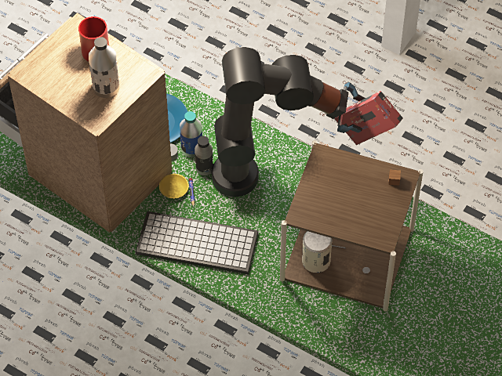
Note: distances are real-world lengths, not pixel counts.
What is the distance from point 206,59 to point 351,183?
5.029 feet

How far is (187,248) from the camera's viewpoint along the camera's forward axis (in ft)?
13.989

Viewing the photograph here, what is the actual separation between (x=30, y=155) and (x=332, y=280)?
0.857 m

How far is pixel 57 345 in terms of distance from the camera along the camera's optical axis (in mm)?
4897

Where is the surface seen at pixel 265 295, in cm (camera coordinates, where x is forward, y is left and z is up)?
(420.7, -3.7, -27.7)

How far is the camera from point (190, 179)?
4.388 meters

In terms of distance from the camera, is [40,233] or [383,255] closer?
[383,255]

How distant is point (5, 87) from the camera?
4265mm

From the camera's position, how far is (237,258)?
4.247 meters

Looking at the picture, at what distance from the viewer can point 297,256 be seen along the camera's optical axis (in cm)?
426.0

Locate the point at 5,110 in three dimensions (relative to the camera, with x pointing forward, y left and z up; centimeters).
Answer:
(424.2, 63.5, 20.2)

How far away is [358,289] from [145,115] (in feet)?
2.317

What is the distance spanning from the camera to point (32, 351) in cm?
488.7

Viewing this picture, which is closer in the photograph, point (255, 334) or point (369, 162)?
point (369, 162)

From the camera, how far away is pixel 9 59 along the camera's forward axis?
5.482m

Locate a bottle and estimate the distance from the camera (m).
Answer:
(204,156), 4.332 m

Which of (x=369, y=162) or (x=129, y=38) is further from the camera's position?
(x=129, y=38)

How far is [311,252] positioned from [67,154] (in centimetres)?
66.4
